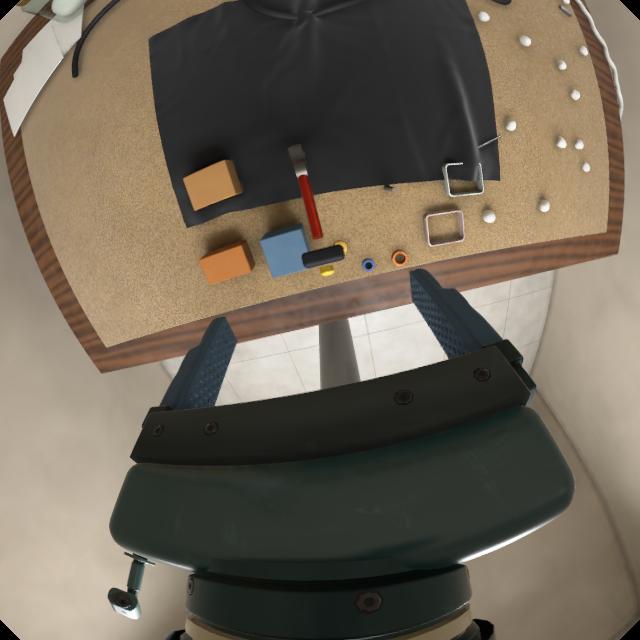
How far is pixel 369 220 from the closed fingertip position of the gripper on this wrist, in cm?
40.9

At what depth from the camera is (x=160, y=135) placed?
0.377 m

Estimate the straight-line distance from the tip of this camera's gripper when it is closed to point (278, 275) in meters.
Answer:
0.360

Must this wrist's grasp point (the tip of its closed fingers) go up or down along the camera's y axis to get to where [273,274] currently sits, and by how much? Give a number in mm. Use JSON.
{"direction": "up", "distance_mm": 80}

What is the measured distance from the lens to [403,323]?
152.4cm

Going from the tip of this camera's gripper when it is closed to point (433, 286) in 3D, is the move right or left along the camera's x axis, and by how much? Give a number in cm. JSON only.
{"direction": "right", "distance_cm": 5.6}

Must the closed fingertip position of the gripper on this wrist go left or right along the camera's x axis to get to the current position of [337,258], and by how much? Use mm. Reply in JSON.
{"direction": "right", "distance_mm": 25}

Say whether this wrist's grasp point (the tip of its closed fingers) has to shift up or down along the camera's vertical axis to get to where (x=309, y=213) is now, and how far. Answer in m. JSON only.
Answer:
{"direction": "up", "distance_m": 0.142}

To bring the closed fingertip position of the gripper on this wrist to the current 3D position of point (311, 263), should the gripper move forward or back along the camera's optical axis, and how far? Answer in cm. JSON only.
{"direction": "forward", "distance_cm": 20.6}

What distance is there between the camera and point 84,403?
923mm

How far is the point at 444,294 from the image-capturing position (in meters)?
0.110

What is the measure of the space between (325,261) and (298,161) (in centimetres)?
15.8

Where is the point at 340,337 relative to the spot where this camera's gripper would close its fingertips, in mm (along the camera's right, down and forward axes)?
(66, 62, 674)

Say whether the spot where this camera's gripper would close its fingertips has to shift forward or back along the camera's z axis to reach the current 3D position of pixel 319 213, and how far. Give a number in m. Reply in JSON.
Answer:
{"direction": "forward", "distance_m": 0.338}

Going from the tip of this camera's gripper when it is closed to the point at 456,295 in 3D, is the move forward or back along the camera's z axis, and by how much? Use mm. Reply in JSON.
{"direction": "back", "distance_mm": 45}

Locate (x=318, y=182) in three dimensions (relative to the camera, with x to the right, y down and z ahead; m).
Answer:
(-0.003, -0.259, 0.452)

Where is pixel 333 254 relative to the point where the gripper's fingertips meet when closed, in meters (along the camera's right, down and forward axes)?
(0.020, -0.082, 0.201)

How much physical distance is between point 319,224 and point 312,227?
0.011 meters

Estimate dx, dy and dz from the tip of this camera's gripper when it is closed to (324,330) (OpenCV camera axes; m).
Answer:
(0.017, 0.042, 0.734)
